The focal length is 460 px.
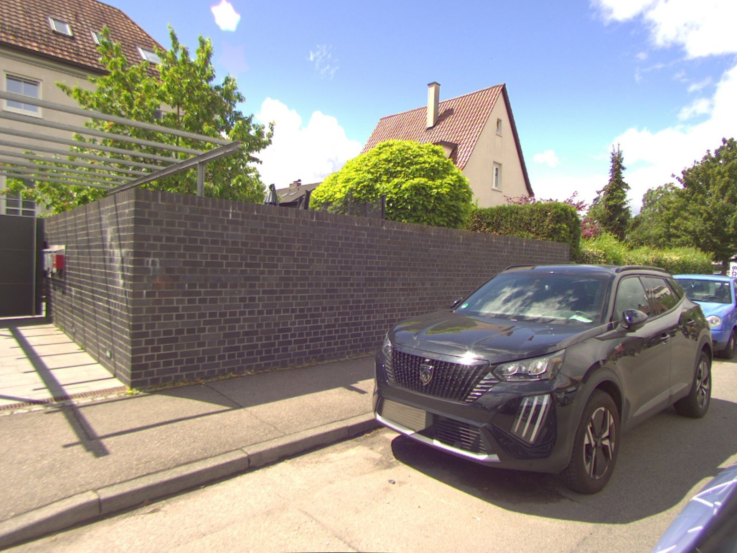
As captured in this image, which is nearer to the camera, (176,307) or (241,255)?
(176,307)

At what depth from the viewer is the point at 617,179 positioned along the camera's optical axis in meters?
20.7

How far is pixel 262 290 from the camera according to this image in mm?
5556

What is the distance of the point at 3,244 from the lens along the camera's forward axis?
8089 mm

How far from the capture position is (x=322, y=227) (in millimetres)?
6131

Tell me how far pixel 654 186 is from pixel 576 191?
79.8m

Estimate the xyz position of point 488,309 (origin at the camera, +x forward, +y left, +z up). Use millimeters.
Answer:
(4194, -1072, -284)

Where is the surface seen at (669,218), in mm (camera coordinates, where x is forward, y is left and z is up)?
(30503, -19197, 3566)

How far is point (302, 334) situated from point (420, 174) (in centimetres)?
500

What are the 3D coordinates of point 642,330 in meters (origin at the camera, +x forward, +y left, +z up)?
(3.74, -2.15, -0.41)

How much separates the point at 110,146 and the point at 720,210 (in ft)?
105

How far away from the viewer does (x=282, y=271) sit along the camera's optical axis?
18.8 ft

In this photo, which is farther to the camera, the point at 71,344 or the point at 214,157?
the point at 71,344

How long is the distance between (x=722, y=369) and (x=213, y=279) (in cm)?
764

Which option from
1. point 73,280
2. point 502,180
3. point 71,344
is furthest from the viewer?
point 502,180

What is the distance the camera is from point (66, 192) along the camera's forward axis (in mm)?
10248

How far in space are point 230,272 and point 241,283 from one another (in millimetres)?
180

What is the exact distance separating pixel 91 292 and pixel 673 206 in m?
33.7

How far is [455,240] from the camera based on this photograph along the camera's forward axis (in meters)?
8.26

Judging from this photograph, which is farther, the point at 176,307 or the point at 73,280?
the point at 73,280

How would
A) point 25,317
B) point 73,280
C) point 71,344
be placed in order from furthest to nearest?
point 25,317
point 73,280
point 71,344

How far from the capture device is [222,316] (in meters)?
5.18

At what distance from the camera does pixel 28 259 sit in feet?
27.6
